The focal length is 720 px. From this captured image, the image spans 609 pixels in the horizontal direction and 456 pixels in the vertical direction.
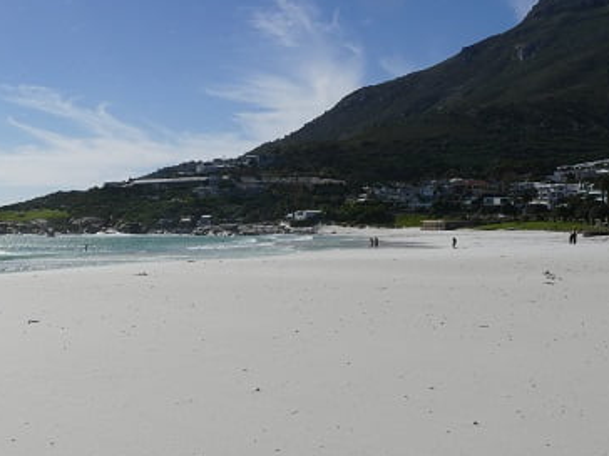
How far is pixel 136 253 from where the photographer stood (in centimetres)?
5561

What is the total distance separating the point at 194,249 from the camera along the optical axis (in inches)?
2400

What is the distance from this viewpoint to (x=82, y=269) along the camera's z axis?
31101mm

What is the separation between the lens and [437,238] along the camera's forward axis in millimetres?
80543

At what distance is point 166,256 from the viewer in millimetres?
46511

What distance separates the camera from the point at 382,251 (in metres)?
49.2
